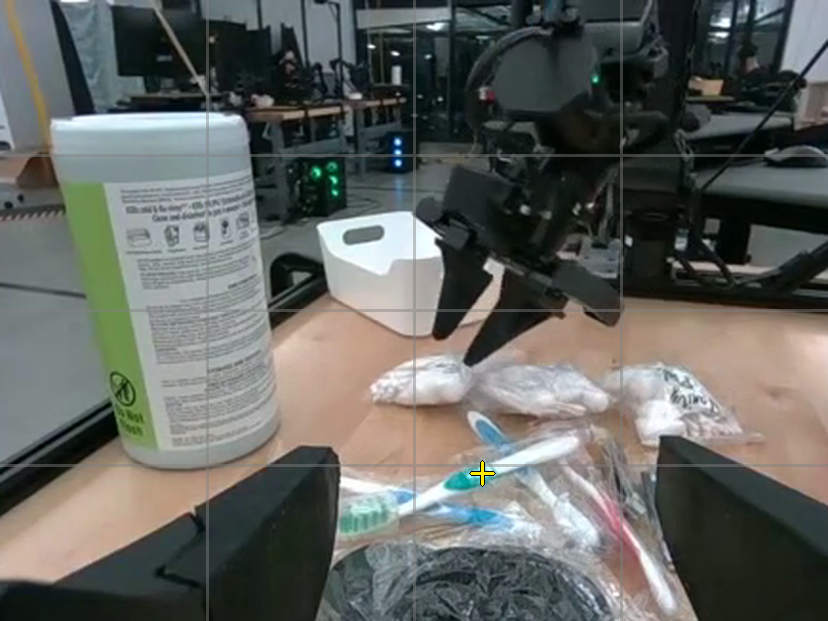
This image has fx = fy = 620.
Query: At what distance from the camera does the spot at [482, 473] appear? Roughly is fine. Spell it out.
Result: Thirty-six centimetres.
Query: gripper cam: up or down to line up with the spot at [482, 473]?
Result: Down.
